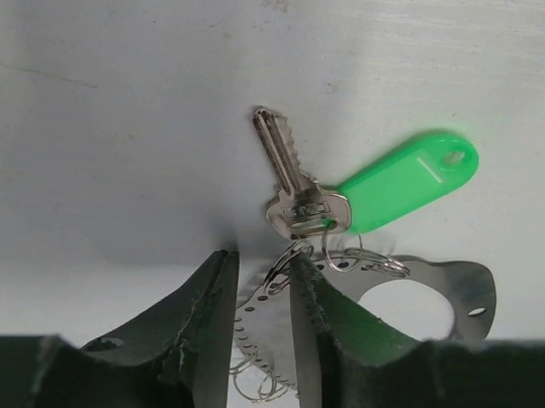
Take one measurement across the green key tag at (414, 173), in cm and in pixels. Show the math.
Physical size: about 3.5 cm
Opposite edges: (351, 205), (471, 145)
Apparent size = sqrt((471 - 351)^2 + (205 - 145)^2) = 134 px
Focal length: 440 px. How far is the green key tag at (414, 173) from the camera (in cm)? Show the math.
Depth = focal length * physical size / apparent size = 440 * 3.5 / 134 = 11.5 cm
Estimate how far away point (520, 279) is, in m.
0.18
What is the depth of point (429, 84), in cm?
9.6
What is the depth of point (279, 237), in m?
0.14
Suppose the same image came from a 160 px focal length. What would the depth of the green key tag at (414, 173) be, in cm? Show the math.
Depth = focal length * physical size / apparent size = 160 * 3.5 / 134 = 4.2 cm
